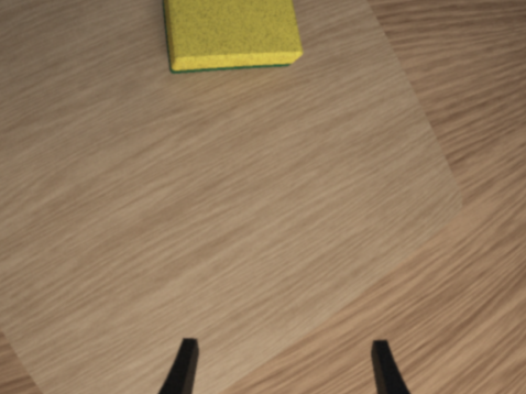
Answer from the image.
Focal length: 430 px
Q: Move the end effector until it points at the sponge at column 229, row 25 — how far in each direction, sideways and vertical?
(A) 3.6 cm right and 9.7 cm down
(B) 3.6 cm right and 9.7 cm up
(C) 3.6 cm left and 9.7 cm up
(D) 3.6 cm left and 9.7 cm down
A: C
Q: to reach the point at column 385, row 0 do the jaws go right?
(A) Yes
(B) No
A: A
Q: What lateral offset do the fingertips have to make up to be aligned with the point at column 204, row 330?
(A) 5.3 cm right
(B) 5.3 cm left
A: B
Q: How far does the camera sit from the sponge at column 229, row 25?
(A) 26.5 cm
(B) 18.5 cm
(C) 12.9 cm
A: A
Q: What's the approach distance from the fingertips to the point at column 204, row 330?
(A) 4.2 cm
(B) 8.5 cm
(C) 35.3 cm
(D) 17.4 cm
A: B
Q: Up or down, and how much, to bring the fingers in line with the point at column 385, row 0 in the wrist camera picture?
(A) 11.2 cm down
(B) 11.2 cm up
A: B
